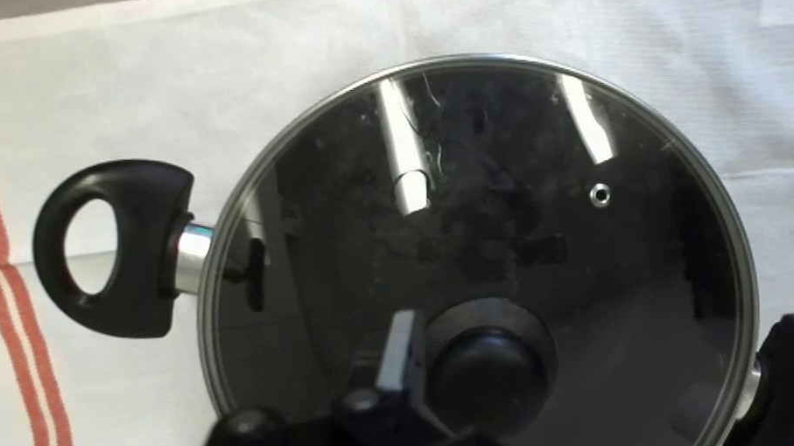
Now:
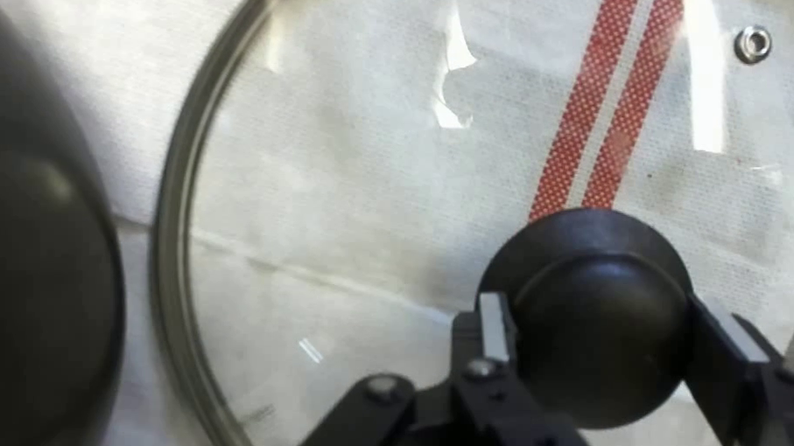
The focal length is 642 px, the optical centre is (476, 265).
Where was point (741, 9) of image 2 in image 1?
out of view
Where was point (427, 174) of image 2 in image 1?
[780, 101]
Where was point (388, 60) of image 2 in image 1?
[745, 52]
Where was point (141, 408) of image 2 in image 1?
hidden
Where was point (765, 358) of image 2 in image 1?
on the gripper
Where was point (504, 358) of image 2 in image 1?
on the gripper
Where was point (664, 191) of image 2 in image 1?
out of view
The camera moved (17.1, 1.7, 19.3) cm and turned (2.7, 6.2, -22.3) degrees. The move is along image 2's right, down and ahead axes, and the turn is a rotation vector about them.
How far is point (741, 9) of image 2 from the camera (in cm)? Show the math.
In image 1: out of view, so can't triangulate
Estimated depth ≈ 19.1 cm
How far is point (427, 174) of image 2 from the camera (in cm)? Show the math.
In image 1: (780, 101)
Lens distortion: small
With the camera's turn undone = (780, 101) rotated by (-2.7, -6.2, 22.3) degrees = (730, 246)
Parallax in x = 730 − 427 = 303 px
Pixels from centre = 730 − 476 = 254 px
Depth = (focal length × move right − pixels from centre × move ahead) / parallax = (642 × 17.1 − 254 × 19.3) / 303 = (10978.2 − 4902.2) / 303 = 6076 / 303 = 20.1 cm
